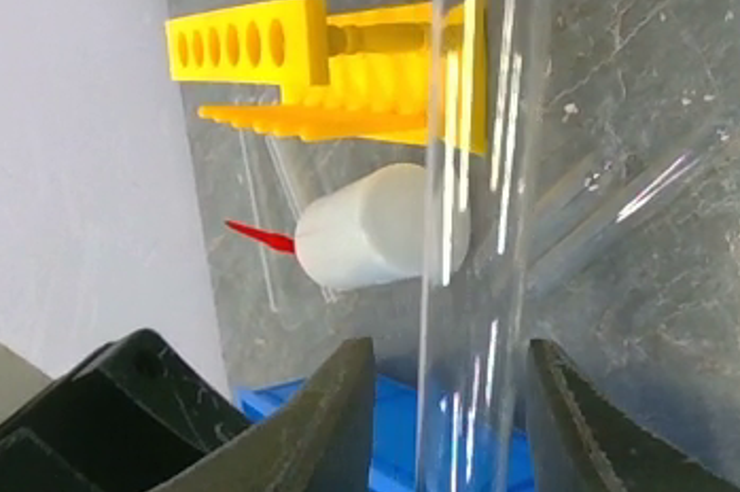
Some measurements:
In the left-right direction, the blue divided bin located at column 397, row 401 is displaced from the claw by 3.5 centimetres to the left.
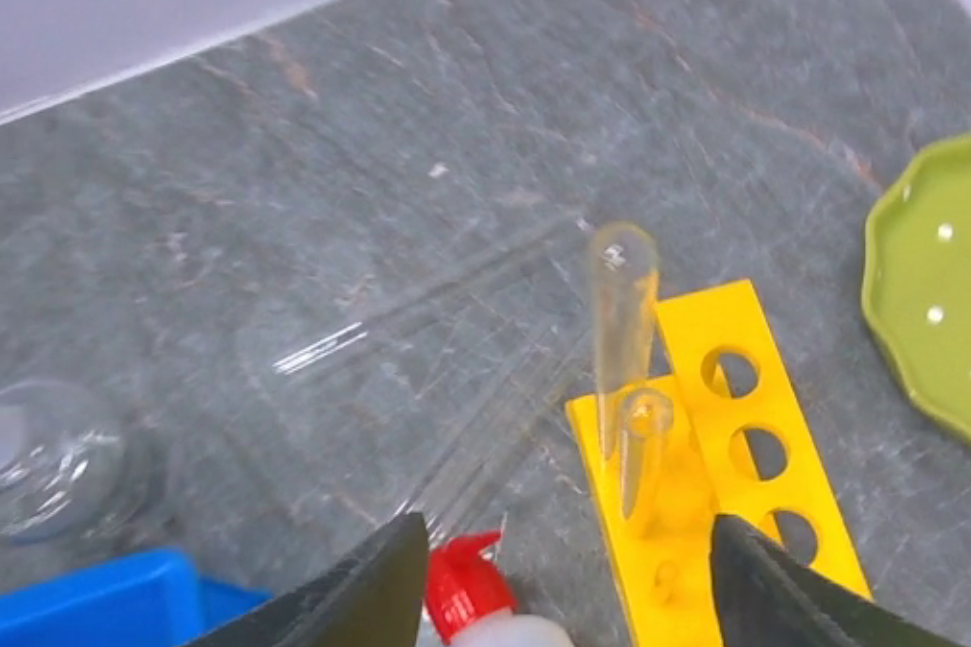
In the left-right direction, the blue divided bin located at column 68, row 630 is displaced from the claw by 19.2 centimetres to the left.
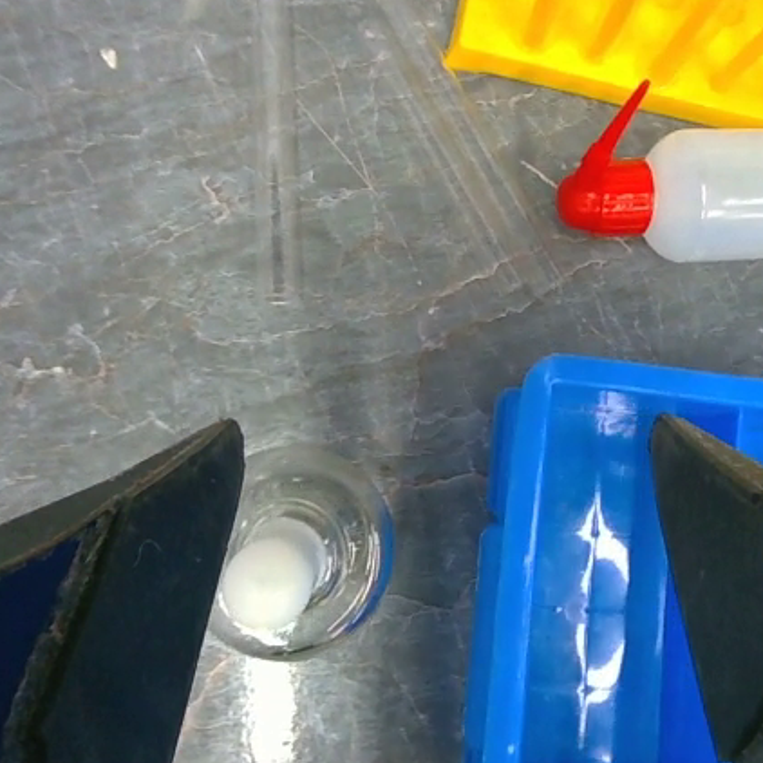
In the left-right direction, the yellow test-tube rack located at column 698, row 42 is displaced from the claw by 11.2 centimetres to the right.
